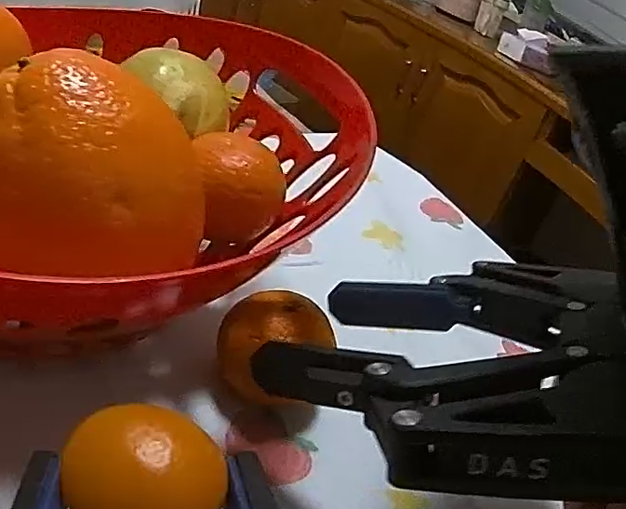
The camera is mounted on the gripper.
Need depth of the spot at pixel [528, 390] from the camera. Tell me briefly.
=> 13.7 cm or so.
Need depth of the spot at pixel [569, 215] from the camera. Tell me briefly.
=> 157.0 cm or so.
Need depth of the spot at pixel [129, 476] from the camera. Tell me briefly.
=> 9.5 cm or so.
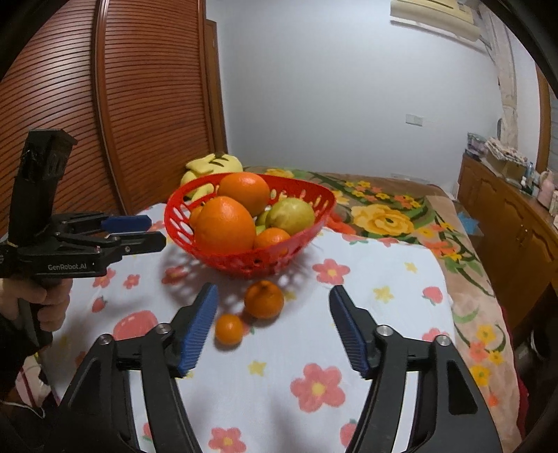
Need depth of the spot at pixel [351, 386] from the camera. Tell me briefly.
=> 16.1 cm or so.
Need depth of the spot at pixel [201, 405] from the camera. Tell me briefly.
=> 15.0 cm or so.
Need depth of the spot at pixel [304, 156] from the camera. Tell me briefly.
=> 206.7 cm or so.
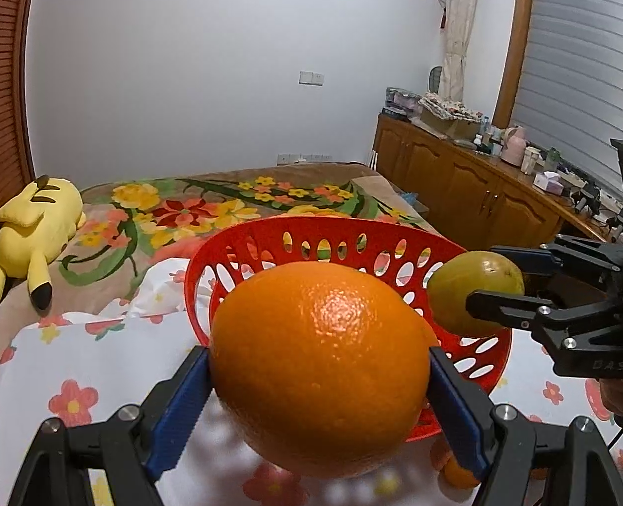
Need depth of the spot at pixel [522, 195] from the camera. Tell me briefly.
=> 117.5 cm or so.
Need depth of the spot at pixel [564, 294] from the camera. Tell me briefly.
=> 121.8 cm or so.
Need depth of the spot at pixel [374, 83] from the camera. Tell me briefly.
=> 195.9 cm or so.
